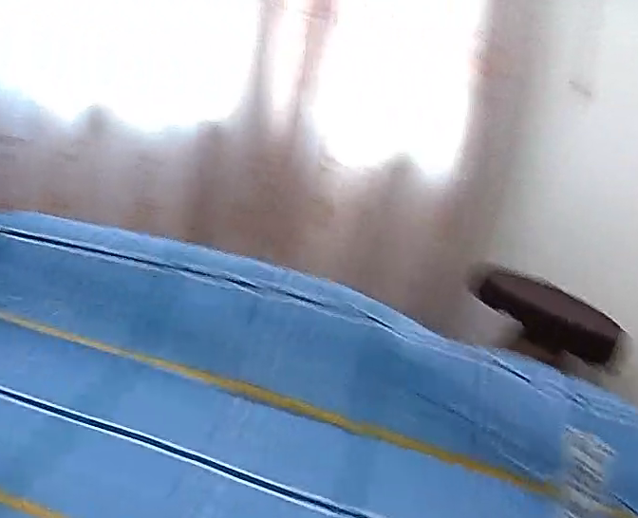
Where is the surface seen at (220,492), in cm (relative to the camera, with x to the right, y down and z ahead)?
(-4.5, 11.1, 25.9)

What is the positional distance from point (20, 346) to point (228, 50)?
1164mm

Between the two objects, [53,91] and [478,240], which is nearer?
[53,91]

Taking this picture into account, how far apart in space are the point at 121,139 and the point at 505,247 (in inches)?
70.42

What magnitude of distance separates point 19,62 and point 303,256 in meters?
0.99

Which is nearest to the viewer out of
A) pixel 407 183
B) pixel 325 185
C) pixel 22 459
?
pixel 22 459

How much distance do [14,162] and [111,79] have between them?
0.29 meters

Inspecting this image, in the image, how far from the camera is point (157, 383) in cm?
34.2

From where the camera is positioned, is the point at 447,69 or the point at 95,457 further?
the point at 447,69

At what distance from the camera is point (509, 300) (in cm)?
197.2

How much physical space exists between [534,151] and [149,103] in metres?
1.76

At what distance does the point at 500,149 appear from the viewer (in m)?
2.41

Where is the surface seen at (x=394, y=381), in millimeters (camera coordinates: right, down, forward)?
(49, 75, 364)

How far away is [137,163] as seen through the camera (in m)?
1.26

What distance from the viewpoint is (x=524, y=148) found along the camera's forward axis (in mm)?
2446

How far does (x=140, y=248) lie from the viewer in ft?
1.41

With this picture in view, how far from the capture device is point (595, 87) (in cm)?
224.0

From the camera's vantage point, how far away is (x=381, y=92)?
1.85 m

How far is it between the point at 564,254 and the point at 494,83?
2.431 ft

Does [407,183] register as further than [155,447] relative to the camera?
Yes

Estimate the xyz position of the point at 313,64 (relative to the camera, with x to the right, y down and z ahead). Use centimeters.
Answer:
(1.4, -53.5, 153.9)

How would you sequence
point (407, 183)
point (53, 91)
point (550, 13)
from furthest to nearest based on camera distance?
point (550, 13) → point (407, 183) → point (53, 91)

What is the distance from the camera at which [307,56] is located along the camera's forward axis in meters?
1.52
